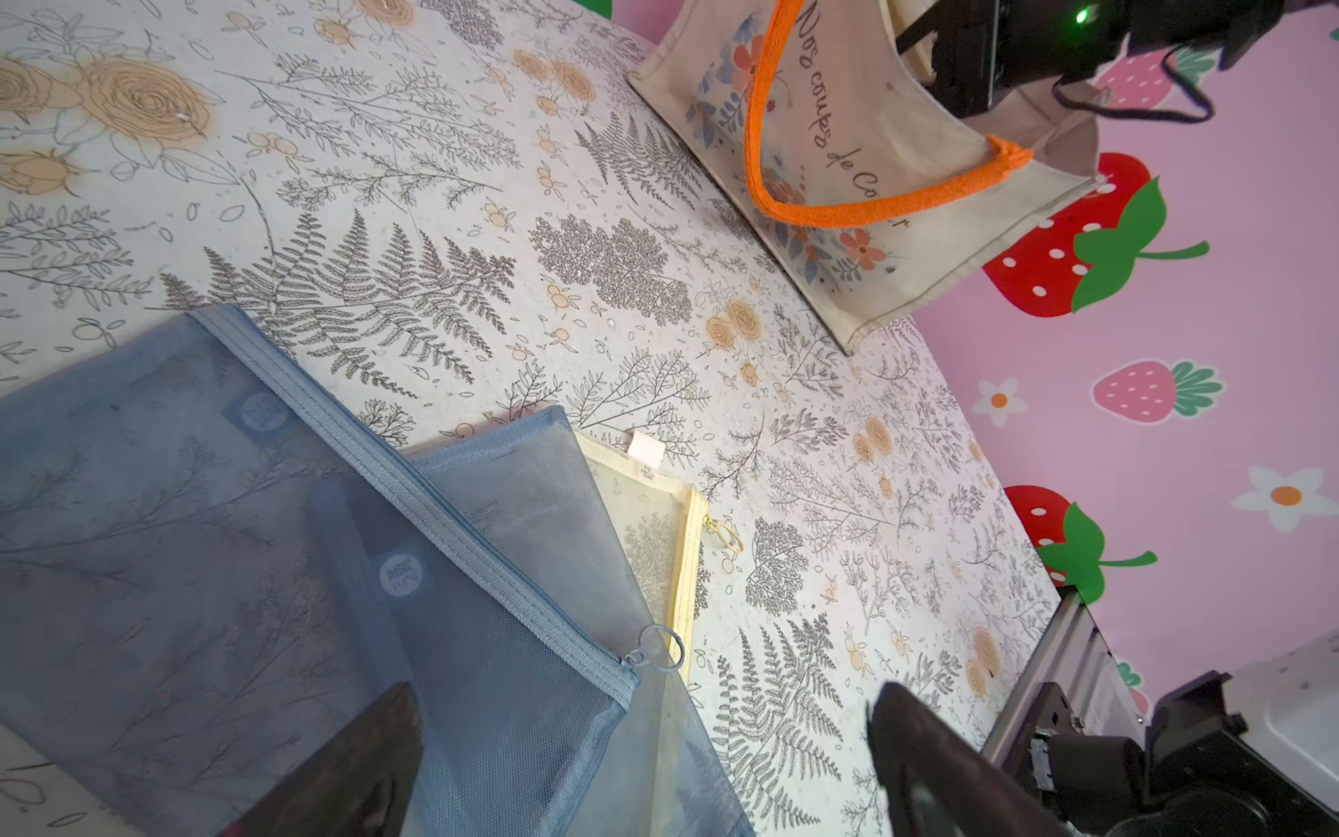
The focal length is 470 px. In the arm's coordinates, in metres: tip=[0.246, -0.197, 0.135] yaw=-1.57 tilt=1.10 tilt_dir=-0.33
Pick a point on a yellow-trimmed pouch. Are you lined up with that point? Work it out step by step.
Yellow-trimmed pouch: pixel (653, 535)
Going straight down, the gripper lands at: (487, 716)
Error right in the picture ≈ 0.077 m
Error up in the picture ≈ 0.084 m
Picture right, in the arm's axes = (cos(yaw), sin(yaw)) = (cos(-1.57), sin(-1.57)) = (0.001, -1.000)
Picture up, in the arm's axes = (-sin(yaw), cos(yaw)) = (1.000, 0.001)
Move = error right × picture right + error up × picture up = 0.077 × (0.001, -1.000) + 0.084 × (1.000, 0.001) = (0.084, -0.077) m
New position = tip + move = (0.246, -0.197) + (0.084, -0.077) = (0.330, -0.274) m
Distance to move = √(0.084² + (-0.077)²) = 0.114 m
Lined up (within 0.02 m)? 0.114 ≥ 0.02, so no
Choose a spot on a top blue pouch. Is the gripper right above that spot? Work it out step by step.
Top blue pouch: pixel (183, 507)
Going straight down, the gripper lands at: (487, 716)
Error right in the picture ≈ -0.115 m
Error up in the picture ≈ 0.058 m
Picture right, in the arm's axes = (cos(yaw), sin(yaw)) = (cos(-1.57), sin(-1.57)) = (0.001, -1.000)
Picture up, in the arm's axes = (-sin(yaw), cos(yaw)) = (1.000, 0.001)
Move = error right × picture right + error up × picture up = -0.115 × (0.001, -1.000) + 0.058 × (1.000, 0.001) = (0.058, 0.115) m
New position = tip + move = (0.246, -0.197) + (0.058, 0.115) = (0.304, -0.082) m
Distance to move = √(0.058² + 0.115²) = 0.129 m
Lined up (within 0.02 m)? 0.129 ≥ 0.02, so no
